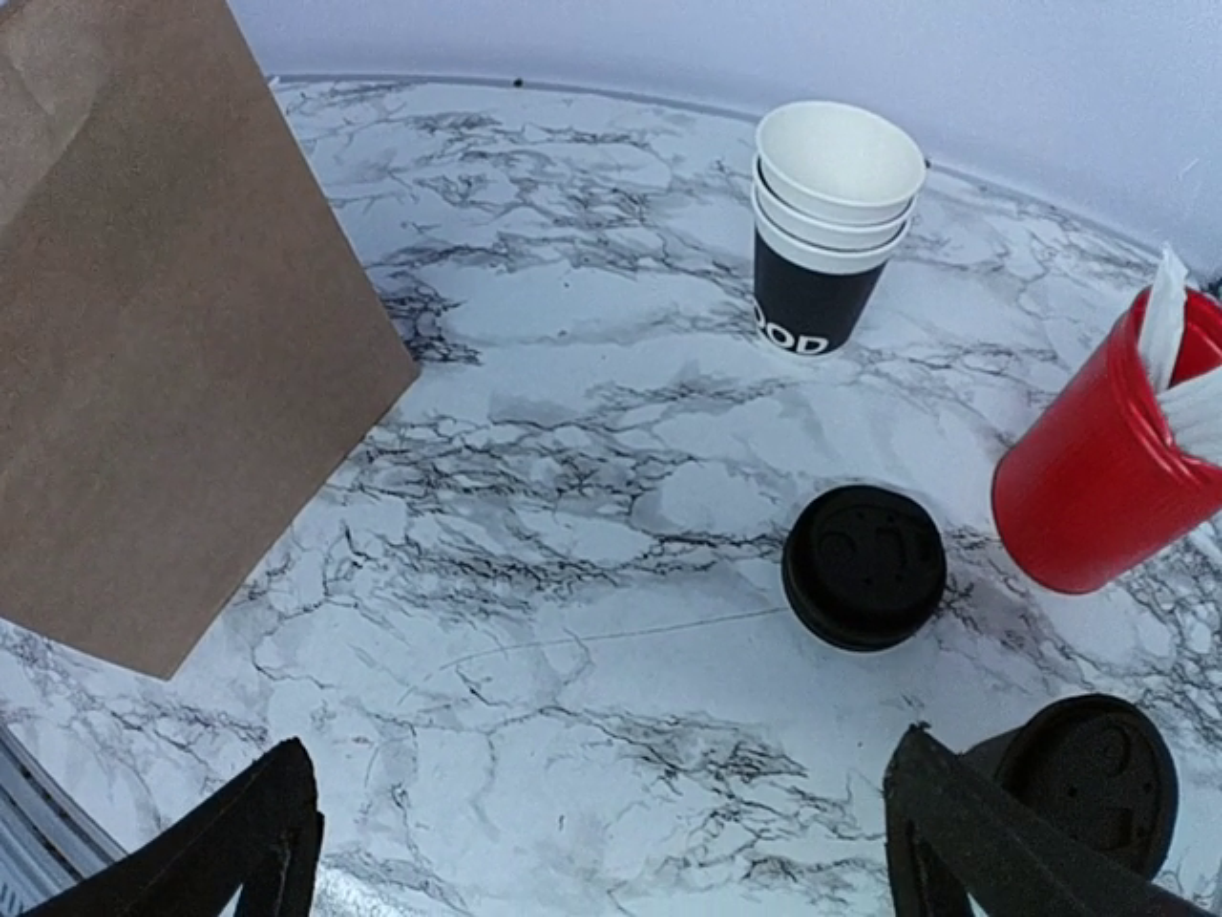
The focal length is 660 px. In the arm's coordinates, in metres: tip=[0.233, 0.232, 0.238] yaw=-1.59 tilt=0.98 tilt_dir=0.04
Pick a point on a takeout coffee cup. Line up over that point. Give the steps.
Takeout coffee cup: at (1091, 767)
Going straight down, the gripper lands at: (638, 793)
Error right in the picture ~ 0.164 m
Error up in the picture ~ -0.015 m, ignoring height (the point only appears above the landing spot because of the viewpoint)
Picture right, in the arm's axes = (cos(yaw), sin(yaw)) = (cos(-1.59), sin(-1.59)) = (-0.019, -1.000)
Picture up, in the arm's axes = (-sin(yaw), cos(yaw)) = (1.000, -0.019)
Move = error right * picture right + error up * picture up = 0.164 * (-0.019, -1.000) + (-0.015) * (1.000, -0.019) = (-0.018, -0.164) m
Target = tip + move = (0.233, 0.232) + (-0.018, -0.164) = (0.215, 0.068) m
Distance to move = sqrt((-0.018)**2 + (-0.164)**2) = 0.165 m
Lined up already (within 0.02 m)? 0.165 >= 0.02, so no
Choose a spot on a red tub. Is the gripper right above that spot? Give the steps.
Red tub: at (1106, 459)
Going straight down, the gripper lands at: (638, 793)
Error right in the picture ~ 0.218 m
Error up in the picture ~ 0.111 m
Picture right, in the arm's axes = (cos(yaw), sin(yaw)) = (cos(-1.59), sin(-1.59)) = (-0.019, -1.000)
Picture up, in the arm's axes = (-sin(yaw), cos(yaw)) = (1.000, -0.019)
Move = error right * picture right + error up * picture up = 0.218 * (-0.019, -1.000) + 0.111 * (1.000, -0.019) = (0.107, -0.220) m
Target = tip + move = (0.233, 0.232) + (0.107, -0.220) = (0.340, 0.012) m
Distance to move = sqrt(0.107**2 + (-0.220)**2) = 0.245 m
Lined up (within 0.02 m)? 0.245 >= 0.02, so no
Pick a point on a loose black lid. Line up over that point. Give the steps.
Loose black lid: at (863, 566)
Going straight down, the gripper lands at: (638, 793)
Error right in the picture ~ 0.115 m
Error up in the picture ~ 0.101 m
Picture right, in the arm's axes = (cos(yaw), sin(yaw)) = (cos(-1.59), sin(-1.59)) = (-0.019, -1.000)
Picture up, in the arm's axes = (-sin(yaw), cos(yaw)) = (1.000, -0.019)
Move = error right * picture right + error up * picture up = 0.115 * (-0.019, -1.000) + 0.101 * (1.000, -0.019) = (0.099, -0.117) m
Target = tip + move = (0.233, 0.232) + (0.099, -0.117) = (0.332, 0.115) m
Distance to move = sqrt(0.099**2 + (-0.117)**2) = 0.153 m
Lined up already (within 0.02 m)? 0.153 >= 0.02, so no
